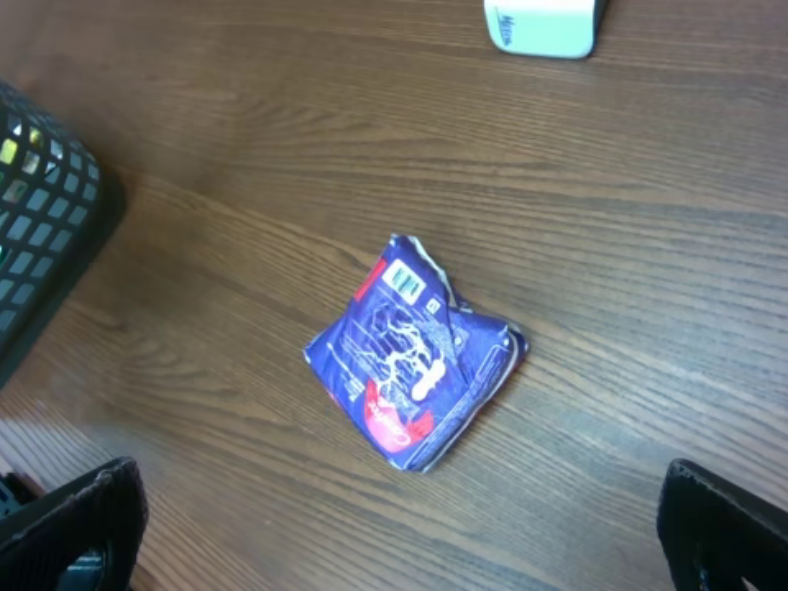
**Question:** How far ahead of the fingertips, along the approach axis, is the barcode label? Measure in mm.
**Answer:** 284 mm

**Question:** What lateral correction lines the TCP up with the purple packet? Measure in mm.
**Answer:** 8 mm to the right

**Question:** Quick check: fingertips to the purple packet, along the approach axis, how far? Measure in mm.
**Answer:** 242 mm

